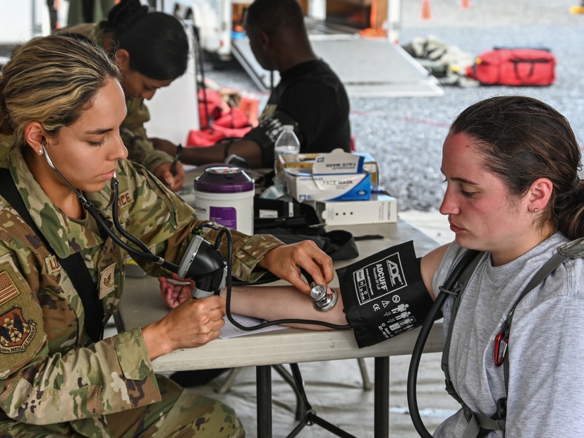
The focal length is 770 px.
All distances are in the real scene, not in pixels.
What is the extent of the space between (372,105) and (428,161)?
104 inches

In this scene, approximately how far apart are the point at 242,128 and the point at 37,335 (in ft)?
11.5

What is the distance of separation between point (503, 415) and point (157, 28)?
176 cm

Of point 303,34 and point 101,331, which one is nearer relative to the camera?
point 101,331

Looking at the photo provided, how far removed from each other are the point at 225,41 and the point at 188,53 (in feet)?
27.3

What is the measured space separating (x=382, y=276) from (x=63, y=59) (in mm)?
744

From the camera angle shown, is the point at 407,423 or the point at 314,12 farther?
the point at 314,12

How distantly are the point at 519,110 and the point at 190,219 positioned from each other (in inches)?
31.5

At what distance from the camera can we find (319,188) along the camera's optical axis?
7.13 feet

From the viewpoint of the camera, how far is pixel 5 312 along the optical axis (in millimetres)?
1278

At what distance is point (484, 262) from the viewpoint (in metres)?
1.41

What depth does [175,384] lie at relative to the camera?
1678 millimetres

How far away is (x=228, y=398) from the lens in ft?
8.98

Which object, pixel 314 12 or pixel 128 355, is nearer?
pixel 128 355

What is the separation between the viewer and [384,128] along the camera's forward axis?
8.25m

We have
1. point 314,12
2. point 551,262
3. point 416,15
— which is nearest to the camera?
point 551,262

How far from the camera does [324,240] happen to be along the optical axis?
187 cm

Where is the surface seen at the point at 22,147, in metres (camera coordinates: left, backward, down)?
(0.52, -1.47, -0.14)

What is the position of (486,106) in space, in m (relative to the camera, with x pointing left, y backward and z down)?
(-0.33, -1.32, -0.19)

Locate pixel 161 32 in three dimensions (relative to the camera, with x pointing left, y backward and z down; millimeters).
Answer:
(430, -2501, -611)

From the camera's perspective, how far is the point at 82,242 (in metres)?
1.47

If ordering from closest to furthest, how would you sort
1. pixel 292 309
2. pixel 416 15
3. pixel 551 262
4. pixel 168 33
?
1. pixel 551 262
2. pixel 292 309
3. pixel 168 33
4. pixel 416 15

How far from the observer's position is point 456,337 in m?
1.36
